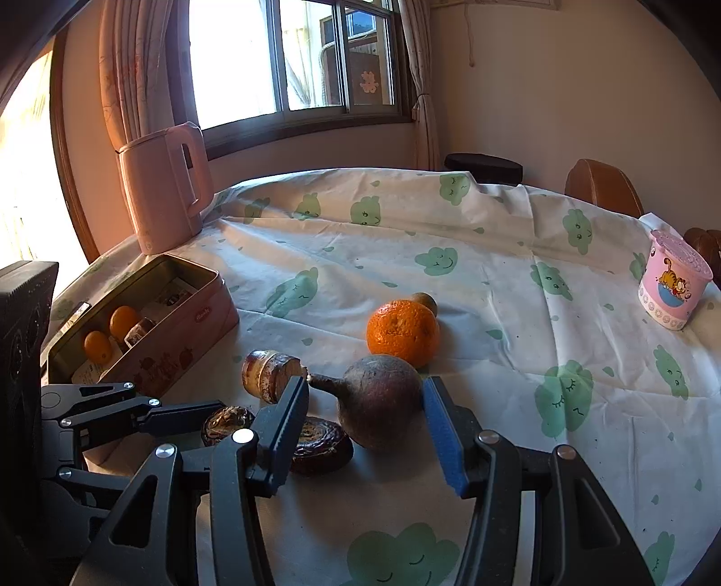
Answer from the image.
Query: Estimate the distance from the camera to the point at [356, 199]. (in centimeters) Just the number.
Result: 36.1
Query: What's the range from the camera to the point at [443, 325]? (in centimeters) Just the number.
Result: 20.5
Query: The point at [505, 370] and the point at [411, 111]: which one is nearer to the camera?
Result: point at [505, 370]
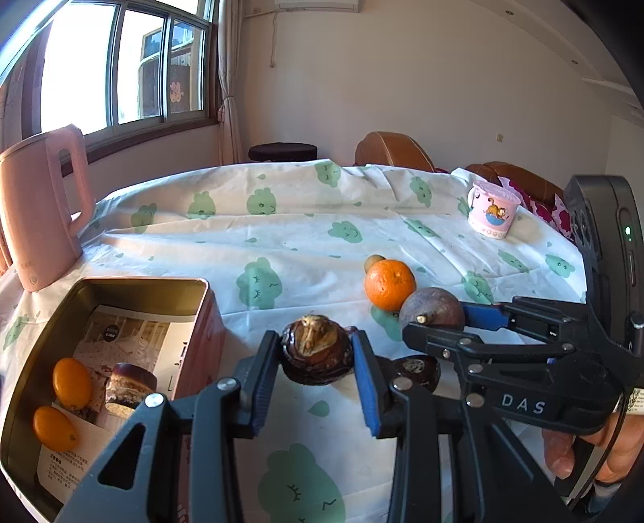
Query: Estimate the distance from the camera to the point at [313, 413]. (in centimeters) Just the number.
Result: 13.6
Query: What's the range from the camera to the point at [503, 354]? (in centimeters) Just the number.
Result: 8.8
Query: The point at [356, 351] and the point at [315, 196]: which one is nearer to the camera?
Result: point at [356, 351]
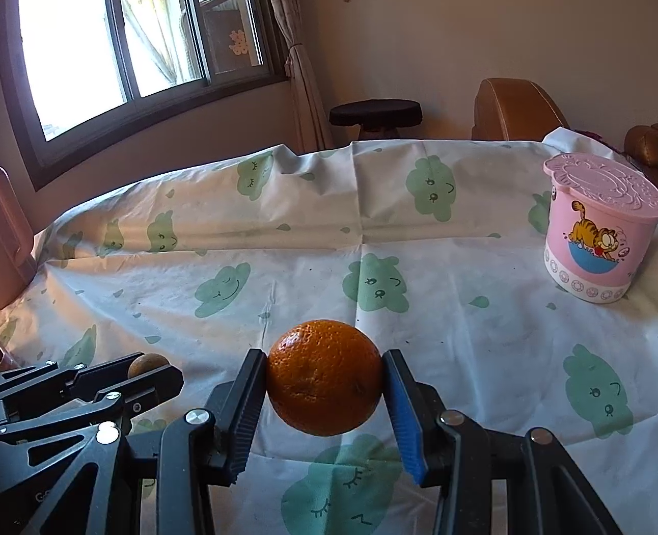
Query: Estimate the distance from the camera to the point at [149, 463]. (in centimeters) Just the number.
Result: 5.8
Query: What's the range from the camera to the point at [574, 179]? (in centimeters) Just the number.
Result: 15.6
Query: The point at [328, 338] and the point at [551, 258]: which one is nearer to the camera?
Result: point at [328, 338]
